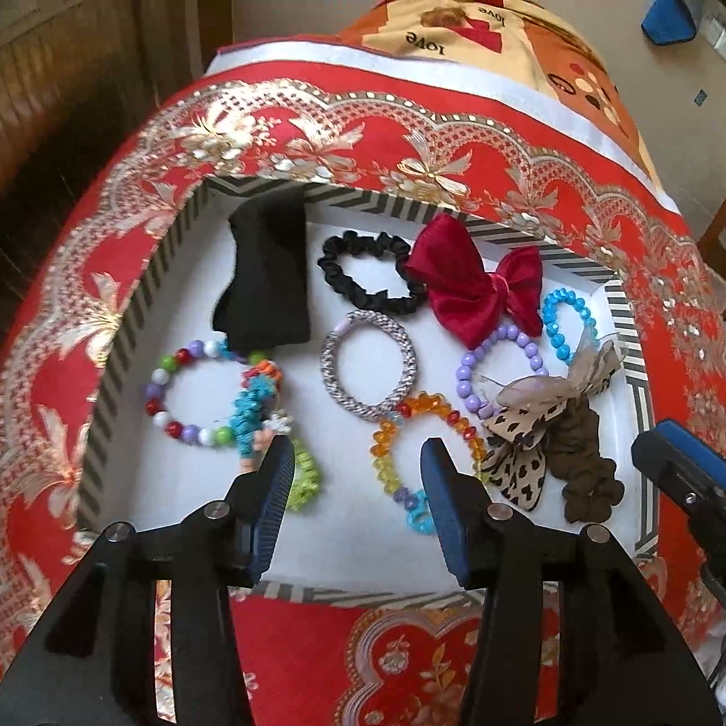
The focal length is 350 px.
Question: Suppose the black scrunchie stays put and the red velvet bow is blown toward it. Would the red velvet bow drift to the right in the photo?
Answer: No

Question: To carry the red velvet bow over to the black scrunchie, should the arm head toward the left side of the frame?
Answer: Yes

